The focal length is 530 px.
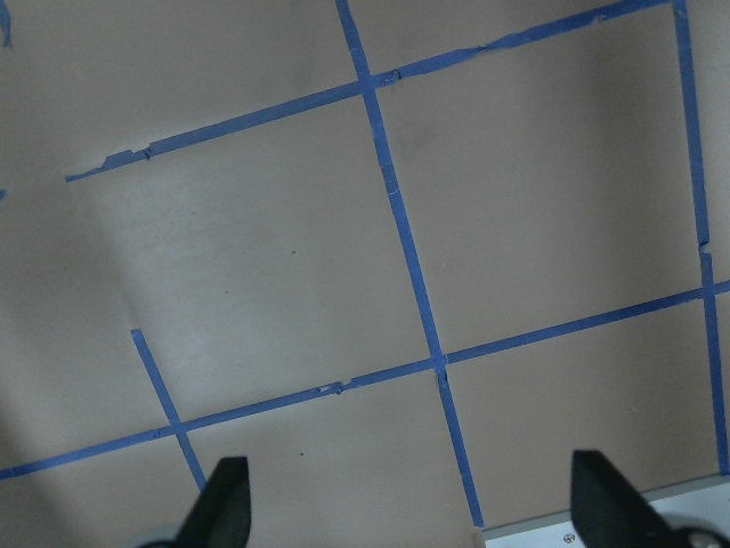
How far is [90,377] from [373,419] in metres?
0.26

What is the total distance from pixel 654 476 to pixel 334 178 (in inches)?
16.30

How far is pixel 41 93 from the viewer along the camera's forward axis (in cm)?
39.9

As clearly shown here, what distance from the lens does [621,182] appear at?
42.3 cm

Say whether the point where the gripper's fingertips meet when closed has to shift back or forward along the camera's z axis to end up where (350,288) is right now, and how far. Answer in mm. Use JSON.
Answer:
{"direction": "forward", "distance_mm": 287}

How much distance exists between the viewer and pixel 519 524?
516 mm

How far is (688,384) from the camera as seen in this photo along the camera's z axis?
0.48 m

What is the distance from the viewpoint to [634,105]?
0.41m

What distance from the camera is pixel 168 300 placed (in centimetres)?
44.8

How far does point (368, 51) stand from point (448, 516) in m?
0.43

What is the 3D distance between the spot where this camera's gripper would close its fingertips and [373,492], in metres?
0.38

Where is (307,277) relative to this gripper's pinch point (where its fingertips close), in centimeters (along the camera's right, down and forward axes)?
(-6.4, -5.4, 28.4)

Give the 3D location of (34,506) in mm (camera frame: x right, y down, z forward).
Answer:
(-326, 228, 506)

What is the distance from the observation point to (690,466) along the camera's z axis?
1.648ft

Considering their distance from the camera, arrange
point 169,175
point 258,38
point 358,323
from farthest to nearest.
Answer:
point 358,323
point 169,175
point 258,38

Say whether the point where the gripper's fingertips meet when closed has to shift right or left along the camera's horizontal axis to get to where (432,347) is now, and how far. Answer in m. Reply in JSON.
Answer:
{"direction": "right", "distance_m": 0.043}

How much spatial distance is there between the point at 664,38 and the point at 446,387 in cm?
32.8

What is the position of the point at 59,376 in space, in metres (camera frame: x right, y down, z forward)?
(-0.276, 0.094, 0.467)

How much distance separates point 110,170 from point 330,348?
0.23 metres

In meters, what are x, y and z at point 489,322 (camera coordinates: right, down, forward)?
(0.103, 0.045, 0.457)

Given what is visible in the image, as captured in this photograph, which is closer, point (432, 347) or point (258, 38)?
point (258, 38)

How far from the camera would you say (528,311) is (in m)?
0.46

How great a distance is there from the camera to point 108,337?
1.498ft

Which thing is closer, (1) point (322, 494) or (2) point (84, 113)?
(2) point (84, 113)

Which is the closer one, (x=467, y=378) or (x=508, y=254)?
(x=508, y=254)

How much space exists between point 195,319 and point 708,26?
0.47 m

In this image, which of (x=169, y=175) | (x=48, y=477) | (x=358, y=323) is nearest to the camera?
(x=169, y=175)
